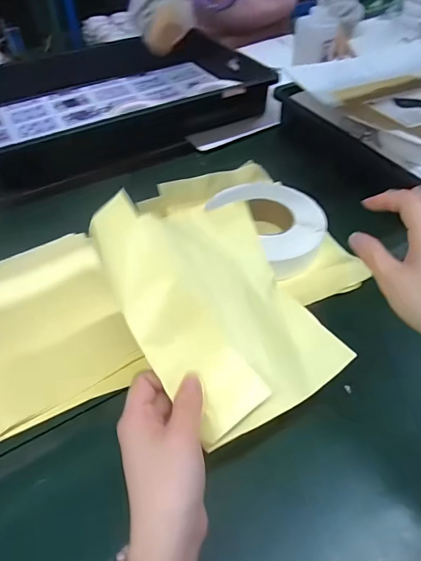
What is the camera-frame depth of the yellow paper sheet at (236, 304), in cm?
33.2
